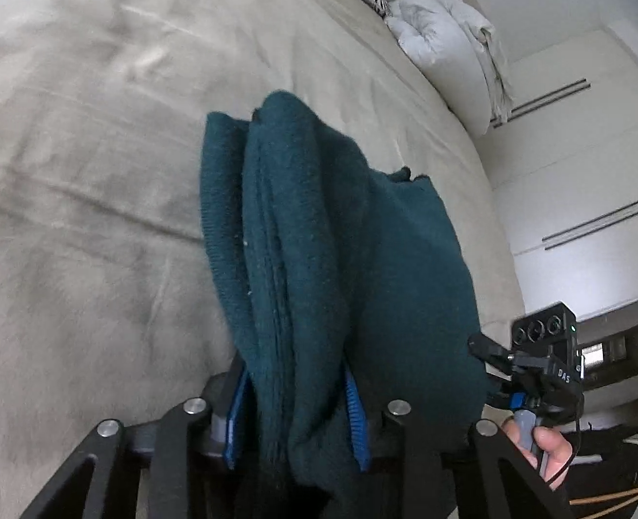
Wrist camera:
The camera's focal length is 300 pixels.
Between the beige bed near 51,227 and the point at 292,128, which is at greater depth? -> The point at 292,128.
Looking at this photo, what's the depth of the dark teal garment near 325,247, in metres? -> Approx. 0.106 m.
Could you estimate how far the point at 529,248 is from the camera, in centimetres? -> Approx. 164.1 cm.
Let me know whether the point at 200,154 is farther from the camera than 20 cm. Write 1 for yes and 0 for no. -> 0
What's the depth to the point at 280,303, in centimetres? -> Approx. 9.9 cm.
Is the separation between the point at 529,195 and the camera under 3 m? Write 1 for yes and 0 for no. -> 1
